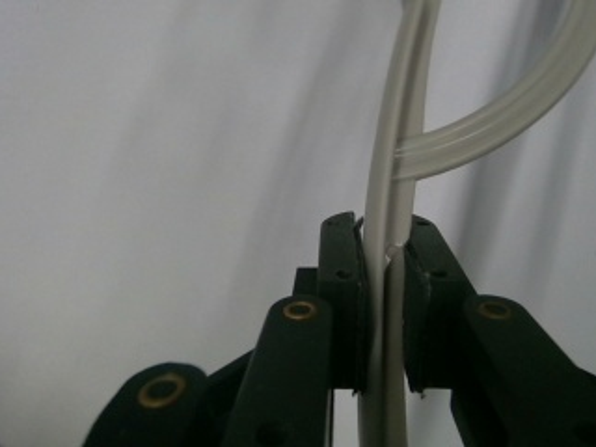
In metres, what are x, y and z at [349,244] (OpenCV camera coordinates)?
(0.012, 0.005, 0.091)

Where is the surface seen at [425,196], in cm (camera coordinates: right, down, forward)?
(6.1, -1.3, 18.8)

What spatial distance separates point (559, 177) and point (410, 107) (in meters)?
0.12

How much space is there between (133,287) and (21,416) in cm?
8.9

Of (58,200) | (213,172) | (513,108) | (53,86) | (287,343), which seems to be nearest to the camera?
(287,343)

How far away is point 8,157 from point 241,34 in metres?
0.16

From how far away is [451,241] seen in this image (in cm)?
18.0

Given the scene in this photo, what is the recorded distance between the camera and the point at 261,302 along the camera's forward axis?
20.0 centimetres

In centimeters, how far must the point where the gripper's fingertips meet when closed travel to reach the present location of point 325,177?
9.7

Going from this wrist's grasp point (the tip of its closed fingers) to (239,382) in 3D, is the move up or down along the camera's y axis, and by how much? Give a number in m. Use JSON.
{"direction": "down", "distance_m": 0.020}

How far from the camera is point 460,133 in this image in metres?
0.09

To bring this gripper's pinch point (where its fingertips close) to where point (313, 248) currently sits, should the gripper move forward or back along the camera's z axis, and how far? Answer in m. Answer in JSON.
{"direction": "forward", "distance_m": 0.086}

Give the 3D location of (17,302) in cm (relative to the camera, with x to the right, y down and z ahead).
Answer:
(-15.7, 4.5, 24.1)

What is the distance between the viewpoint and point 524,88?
3.36 inches

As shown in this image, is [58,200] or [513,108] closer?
[513,108]

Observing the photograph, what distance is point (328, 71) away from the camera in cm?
21.7

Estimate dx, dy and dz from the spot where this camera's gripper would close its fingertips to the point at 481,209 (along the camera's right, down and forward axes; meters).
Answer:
(0.065, -0.014, 0.067)

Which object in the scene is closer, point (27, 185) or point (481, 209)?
point (481, 209)

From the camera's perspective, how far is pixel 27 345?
0.765ft

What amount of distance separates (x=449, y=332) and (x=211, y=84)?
205 mm

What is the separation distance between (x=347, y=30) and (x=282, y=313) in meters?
0.19

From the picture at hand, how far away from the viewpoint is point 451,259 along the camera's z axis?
8.2 cm

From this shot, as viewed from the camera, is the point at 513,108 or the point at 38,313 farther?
the point at 38,313

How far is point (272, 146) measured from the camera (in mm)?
217

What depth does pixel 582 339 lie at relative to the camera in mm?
157

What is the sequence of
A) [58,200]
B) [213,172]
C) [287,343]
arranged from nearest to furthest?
[287,343] → [213,172] → [58,200]

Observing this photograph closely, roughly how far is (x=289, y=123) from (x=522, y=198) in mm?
121
